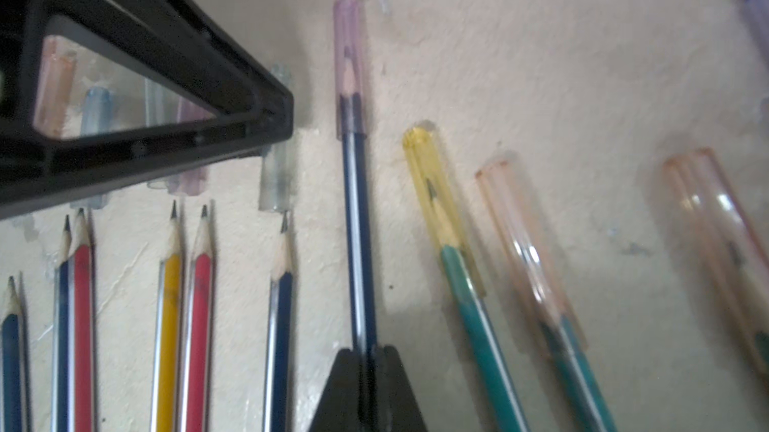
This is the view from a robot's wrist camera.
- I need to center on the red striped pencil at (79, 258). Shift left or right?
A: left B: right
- A
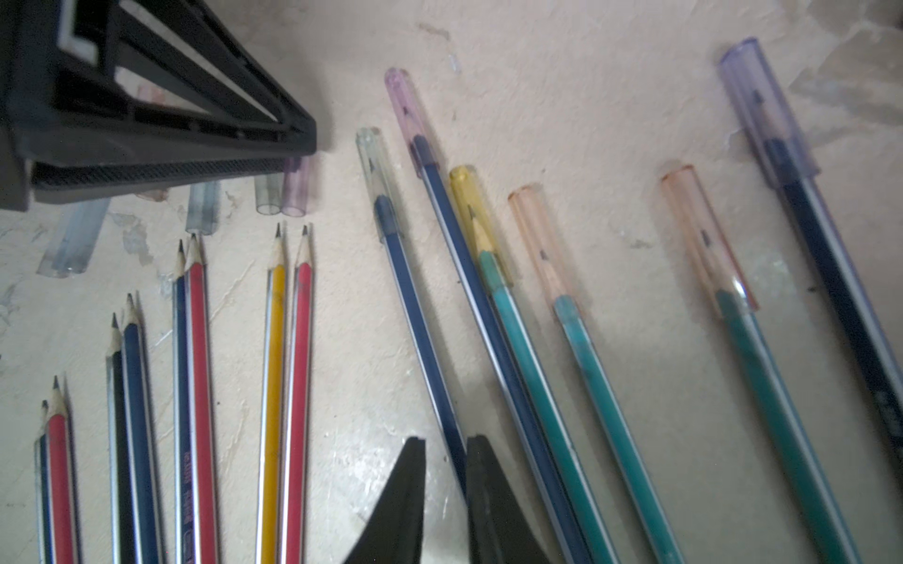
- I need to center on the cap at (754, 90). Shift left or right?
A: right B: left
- A
